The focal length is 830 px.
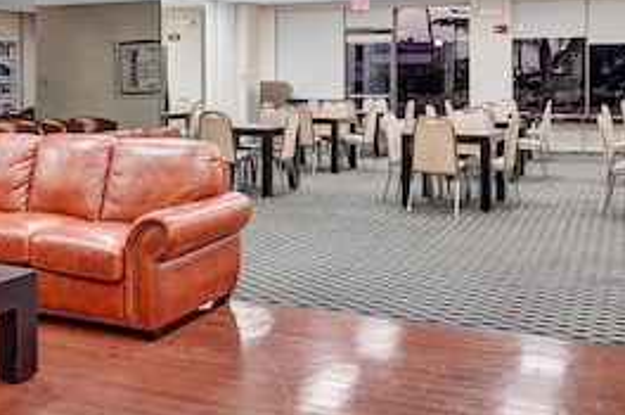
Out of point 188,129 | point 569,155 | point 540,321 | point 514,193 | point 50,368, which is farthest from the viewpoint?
point 569,155

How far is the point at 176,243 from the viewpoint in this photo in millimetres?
3834

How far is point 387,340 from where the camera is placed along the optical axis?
400 centimetres

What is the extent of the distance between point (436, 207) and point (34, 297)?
553cm

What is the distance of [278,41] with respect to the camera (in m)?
16.0

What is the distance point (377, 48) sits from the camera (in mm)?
15429

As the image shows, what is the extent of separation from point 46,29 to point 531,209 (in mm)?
7739

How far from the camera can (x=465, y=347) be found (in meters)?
3.93

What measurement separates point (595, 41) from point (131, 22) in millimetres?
7642

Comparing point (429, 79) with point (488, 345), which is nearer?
point (488, 345)

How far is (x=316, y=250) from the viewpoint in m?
6.13

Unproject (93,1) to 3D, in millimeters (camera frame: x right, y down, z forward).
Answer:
(-3320, -3113, 11976)

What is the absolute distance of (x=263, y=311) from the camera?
14.6 ft

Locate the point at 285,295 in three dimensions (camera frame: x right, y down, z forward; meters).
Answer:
(-0.17, 0.48, 4.83)

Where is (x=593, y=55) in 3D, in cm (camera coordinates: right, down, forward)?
(461, -255, 1409)

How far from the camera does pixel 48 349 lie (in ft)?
12.2

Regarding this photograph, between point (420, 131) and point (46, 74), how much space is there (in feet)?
22.5

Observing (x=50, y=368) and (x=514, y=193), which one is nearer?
(x=50, y=368)

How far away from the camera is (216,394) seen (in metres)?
3.27

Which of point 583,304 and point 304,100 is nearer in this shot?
point 583,304

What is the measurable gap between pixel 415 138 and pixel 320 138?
134 inches

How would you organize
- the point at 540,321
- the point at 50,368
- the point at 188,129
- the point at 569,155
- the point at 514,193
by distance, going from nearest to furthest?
the point at 50,368 → the point at 540,321 → the point at 514,193 → the point at 188,129 → the point at 569,155

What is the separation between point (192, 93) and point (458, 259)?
9013 mm
